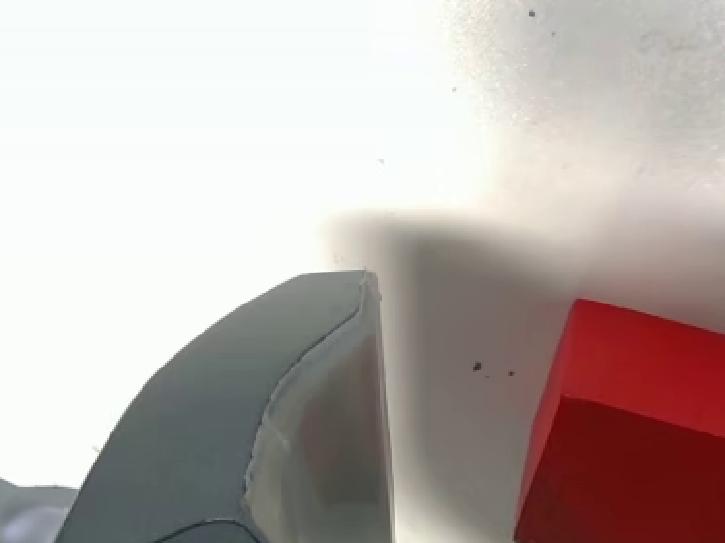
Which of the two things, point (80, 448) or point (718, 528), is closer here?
point (718, 528)

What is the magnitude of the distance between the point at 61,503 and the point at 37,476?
15mm

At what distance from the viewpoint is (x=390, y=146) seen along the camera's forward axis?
0.169 m

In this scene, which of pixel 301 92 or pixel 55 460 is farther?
pixel 55 460

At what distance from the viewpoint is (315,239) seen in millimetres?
184

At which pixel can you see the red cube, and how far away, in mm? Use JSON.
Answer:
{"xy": [656, 445], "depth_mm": 135}

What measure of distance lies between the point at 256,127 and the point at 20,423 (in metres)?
0.141

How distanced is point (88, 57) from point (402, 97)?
0.076 m

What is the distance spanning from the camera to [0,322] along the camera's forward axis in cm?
22.9

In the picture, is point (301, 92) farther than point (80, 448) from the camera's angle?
No

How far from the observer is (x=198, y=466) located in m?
0.082

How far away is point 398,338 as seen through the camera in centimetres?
18.9

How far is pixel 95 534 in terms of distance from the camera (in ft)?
0.247

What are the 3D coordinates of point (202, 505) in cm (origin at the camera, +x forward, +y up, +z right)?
(7.7, -2.4, -1.7)

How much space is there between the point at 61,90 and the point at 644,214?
13.9 centimetres

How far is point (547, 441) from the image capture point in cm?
14.1

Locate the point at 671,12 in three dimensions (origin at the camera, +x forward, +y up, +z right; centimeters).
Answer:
(14.2, 4.7, 5.7)

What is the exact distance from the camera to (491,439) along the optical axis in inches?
7.62
